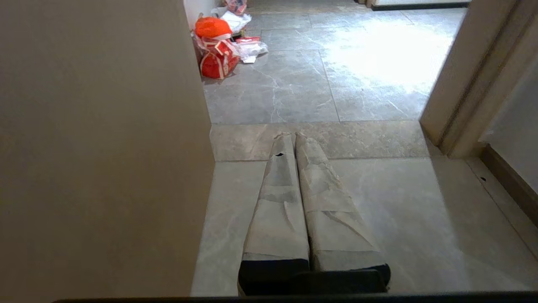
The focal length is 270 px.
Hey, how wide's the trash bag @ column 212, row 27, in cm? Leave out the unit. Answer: 11.4
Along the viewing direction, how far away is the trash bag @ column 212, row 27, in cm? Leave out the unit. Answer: 145.7
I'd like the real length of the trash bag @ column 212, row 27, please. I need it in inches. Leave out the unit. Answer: 7.7
